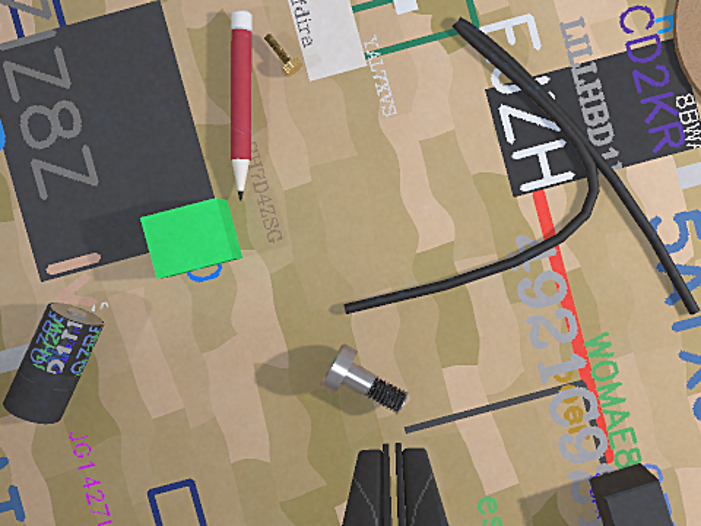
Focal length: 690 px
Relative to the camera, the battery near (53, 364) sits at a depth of 12.6 in.
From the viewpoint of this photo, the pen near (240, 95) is 12.9 in away.
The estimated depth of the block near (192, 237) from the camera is 12.6 in.
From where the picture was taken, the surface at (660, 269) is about 12.8 in away.
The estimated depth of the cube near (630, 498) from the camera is 11.9 in.
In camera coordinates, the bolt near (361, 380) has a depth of 12.5 in.
